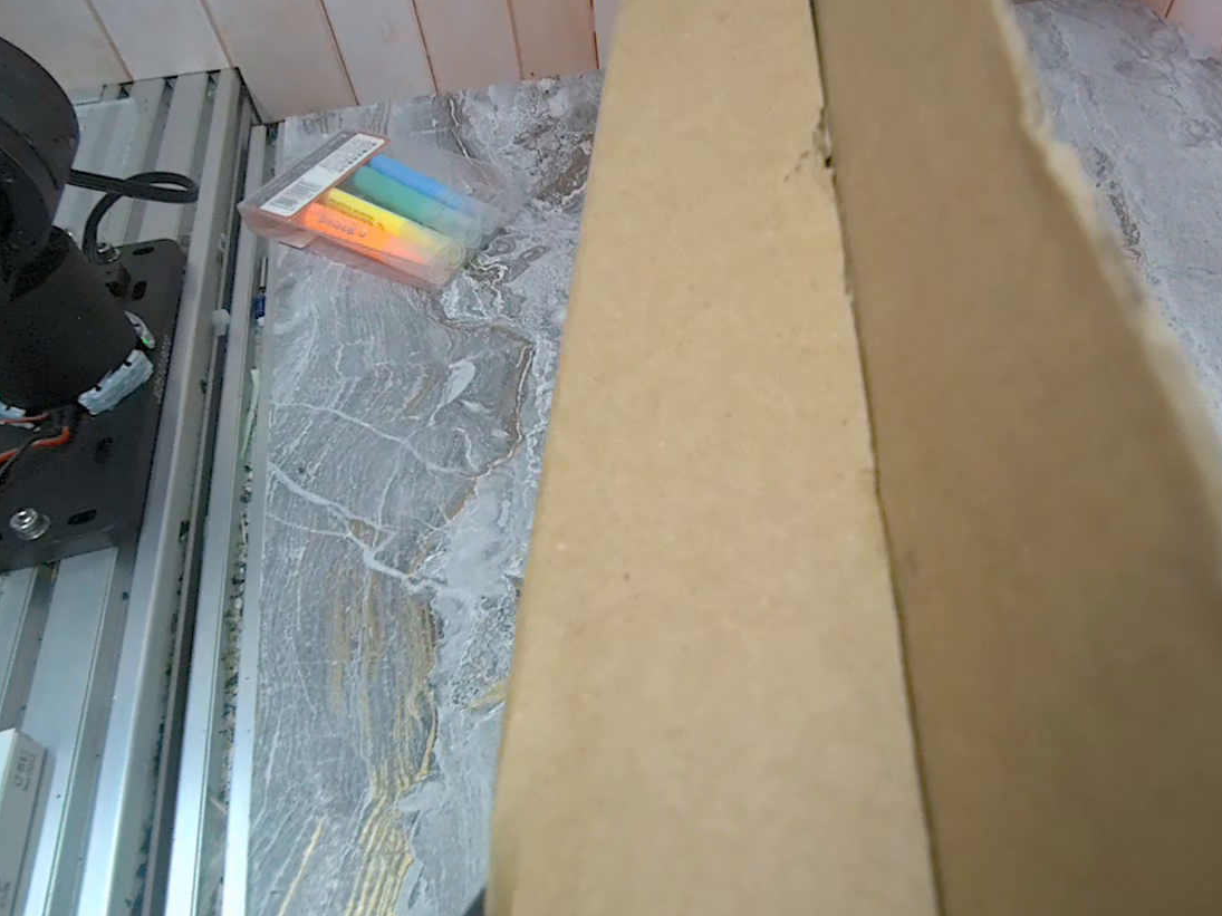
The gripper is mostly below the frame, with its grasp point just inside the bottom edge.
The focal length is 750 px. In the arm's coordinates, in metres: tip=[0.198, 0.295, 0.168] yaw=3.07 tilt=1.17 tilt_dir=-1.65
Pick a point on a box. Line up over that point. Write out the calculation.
Box: at (713, 514)
Going straight down, the gripper lands at: (704, 901)
Offset right in the image ≈ 0.002 m
Offset up in the image ≈ 0.034 m
Image right, in the arm's axes = (cos(yaw), sin(yaw)) = (cos(3.07), sin(3.07)) = (-0.997, 0.072)
Image up, in the arm's axes = (-sin(yaw), cos(yaw)) = (-0.072, -0.997)
Move = offset right × image right + offset up × image up = 0.002 × (-0.997, 0.072) + 0.034 × (-0.072, -0.997) = (-0.004, -0.034) m
New position = tip + move = (0.198, 0.295) + (-0.004, -0.034) = (0.194, 0.261) m
Length of the move = √((-0.004)² + (-0.034)²) = 0.034 m
Already lined up (within 0.02 m)? 0.034 ≥ 0.02, so no
